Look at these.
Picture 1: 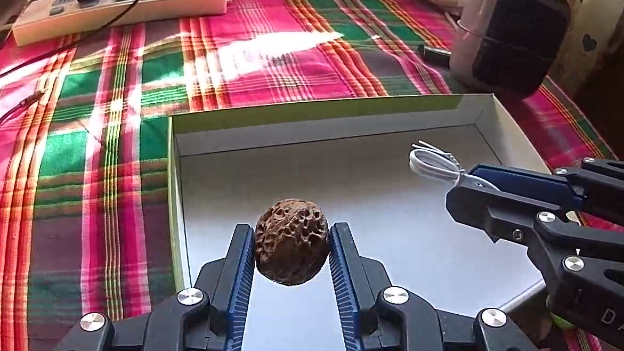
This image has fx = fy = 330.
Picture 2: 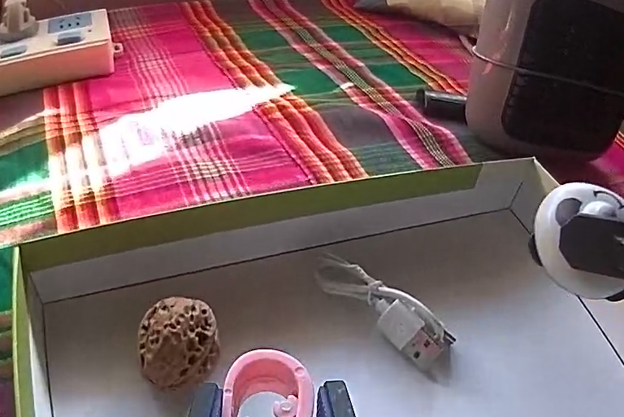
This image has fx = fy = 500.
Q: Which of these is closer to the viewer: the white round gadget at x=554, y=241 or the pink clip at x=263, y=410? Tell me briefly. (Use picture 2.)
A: Looks like the pink clip.
